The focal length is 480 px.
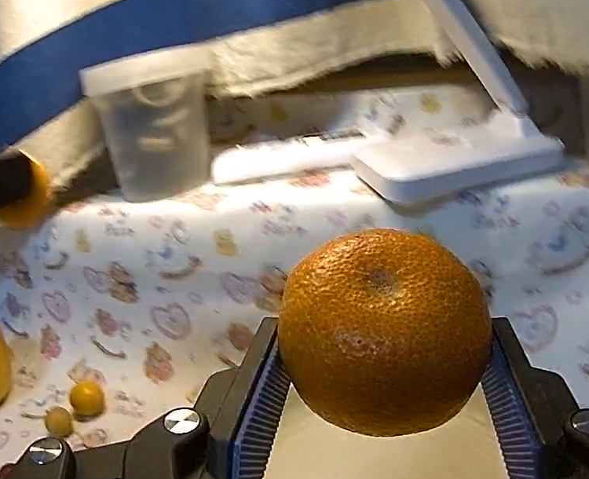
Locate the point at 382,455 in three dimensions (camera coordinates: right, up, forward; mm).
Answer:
(48, -131, 268)

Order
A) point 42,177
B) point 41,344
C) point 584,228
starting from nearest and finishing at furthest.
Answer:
point 42,177 → point 584,228 → point 41,344

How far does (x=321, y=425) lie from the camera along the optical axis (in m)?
0.30

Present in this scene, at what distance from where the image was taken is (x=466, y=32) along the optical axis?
25.8 centimetres

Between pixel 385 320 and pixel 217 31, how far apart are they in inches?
12.22

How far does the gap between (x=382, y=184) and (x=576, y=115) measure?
151mm

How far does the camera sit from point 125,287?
0.37 metres

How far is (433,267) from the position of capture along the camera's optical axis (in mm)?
99

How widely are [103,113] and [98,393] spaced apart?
21.1 cm

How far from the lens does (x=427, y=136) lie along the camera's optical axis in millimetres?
316

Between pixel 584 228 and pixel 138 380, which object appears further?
pixel 138 380

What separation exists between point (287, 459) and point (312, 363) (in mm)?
212

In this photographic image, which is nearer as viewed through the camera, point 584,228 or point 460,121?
point 584,228

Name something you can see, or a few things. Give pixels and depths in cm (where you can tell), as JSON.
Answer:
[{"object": "large orange", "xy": [383, 330], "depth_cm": 9.1}, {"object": "white desk lamp", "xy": [455, 153], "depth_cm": 27.4}, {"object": "clear container", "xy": [149, 129]}]

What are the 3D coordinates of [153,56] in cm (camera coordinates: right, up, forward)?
(-10.0, 12.1, 30.3)

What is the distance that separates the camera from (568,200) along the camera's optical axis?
9.87 inches

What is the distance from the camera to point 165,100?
32.5 cm

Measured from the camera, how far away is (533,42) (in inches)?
8.90
